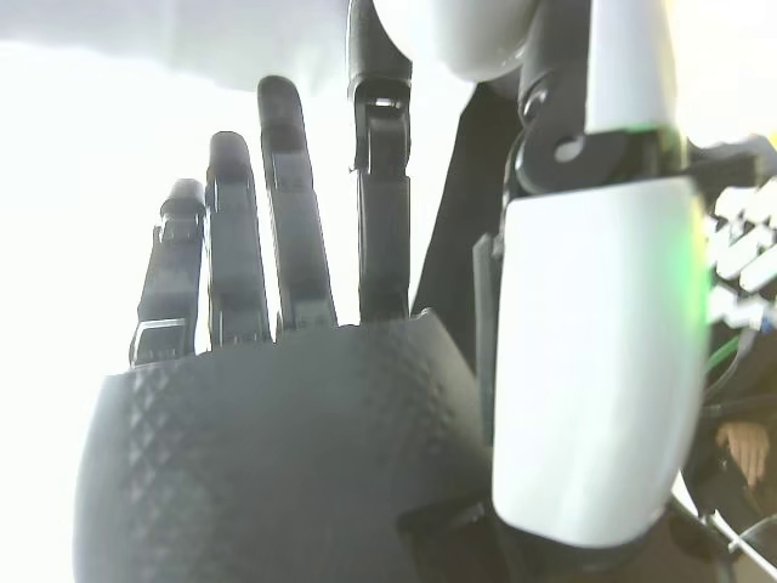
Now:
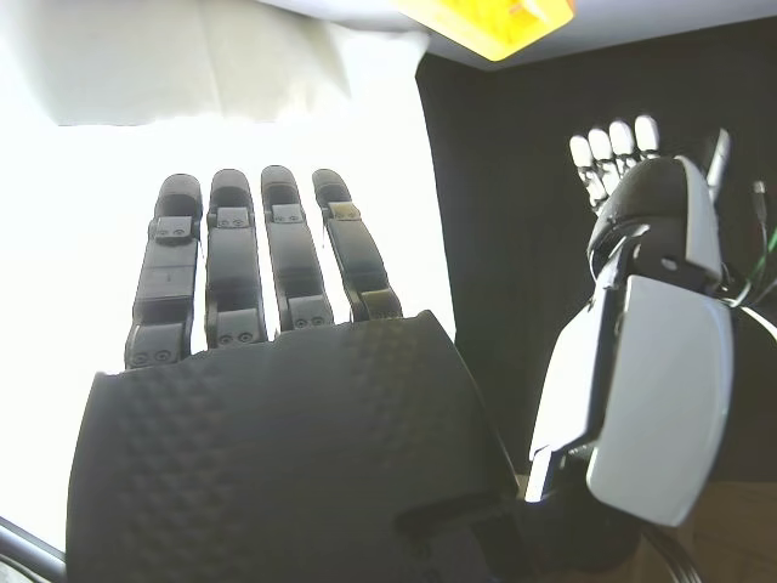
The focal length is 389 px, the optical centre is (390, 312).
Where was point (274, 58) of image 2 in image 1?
out of view
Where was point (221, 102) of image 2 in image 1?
[207, 38]
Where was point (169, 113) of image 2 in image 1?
[100, 32]
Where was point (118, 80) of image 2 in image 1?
out of view
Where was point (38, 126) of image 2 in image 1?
out of view
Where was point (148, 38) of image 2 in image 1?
out of view
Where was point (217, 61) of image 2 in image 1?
out of view
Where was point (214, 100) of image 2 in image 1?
[195, 30]
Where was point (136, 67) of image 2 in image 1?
out of view
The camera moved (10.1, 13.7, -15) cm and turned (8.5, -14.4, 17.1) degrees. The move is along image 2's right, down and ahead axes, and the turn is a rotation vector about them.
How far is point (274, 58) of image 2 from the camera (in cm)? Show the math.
Match in image 1: out of view, so can't triangulate
Estimated depth ≈ 46.4 cm
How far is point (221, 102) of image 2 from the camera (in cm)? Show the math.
Match in image 1: (207, 38)
Lens distortion: too large to triangulate
Estimated depth ≈ 42.9 cm
